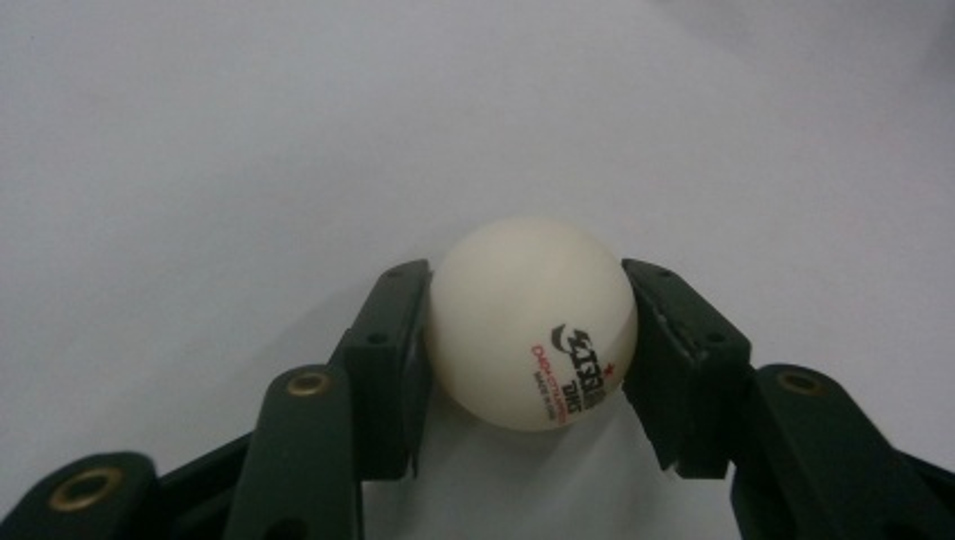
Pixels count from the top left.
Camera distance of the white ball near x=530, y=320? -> It's about 2.9 in away.
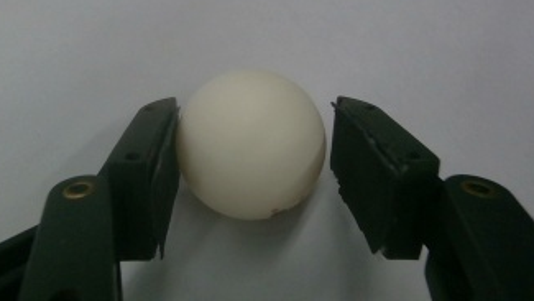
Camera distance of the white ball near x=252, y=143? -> It's about 2.8 in away.
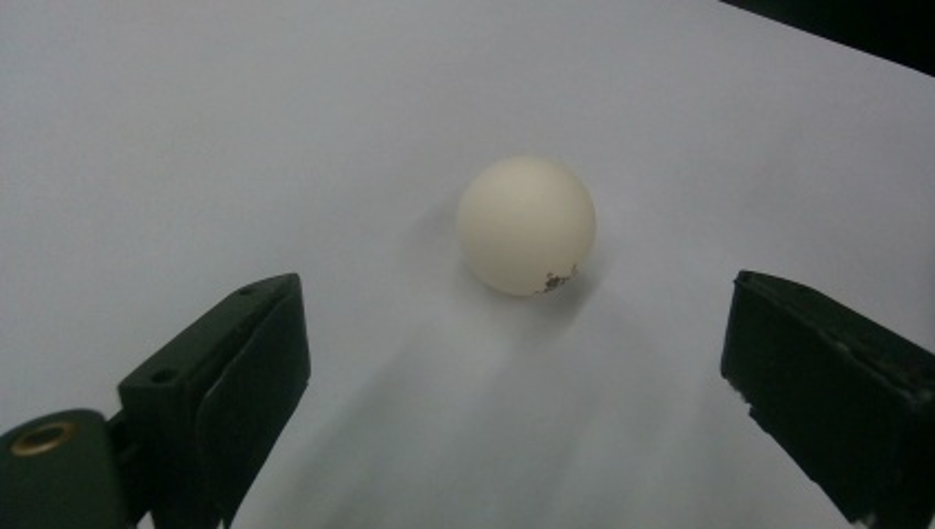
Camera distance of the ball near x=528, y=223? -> It's about 4.9 in away.
